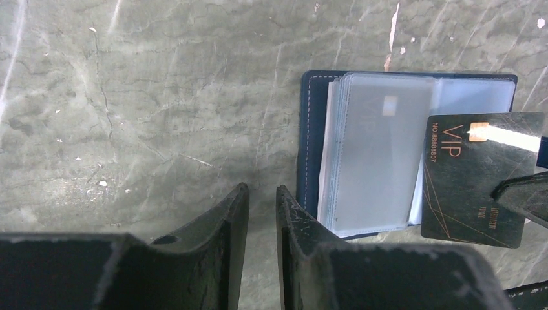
1. Figure out whether the surface at <185, 263> or the credit card located at <481, 181> is nearer the camera.
A) the surface at <185, 263>
B) the credit card located at <481, 181>
A) the surface at <185, 263>
2. Is the surface at <90, 256> at a shallower depth than the surface at <157, 217>?
A) No
B) Yes
B) Yes
3. please estimate depth for the surface at <298, 76>
A) 14.6 cm
B) 27.3 cm
A) 14.6 cm
4. What's the depth to the surface at <196, 164>?
A) 14.3 cm
B) 22.1 cm
C) 34.3 cm
A) 14.3 cm
5. Quick one: depth of the surface at <293, 81>?
A) 10.0 cm
B) 14.6 cm
B) 14.6 cm
6. what is distance of the surface at <242, 92> to the camera
A) 7.1 cm
B) 27.5 cm
C) 14.0 cm
D) 3.6 cm
C) 14.0 cm
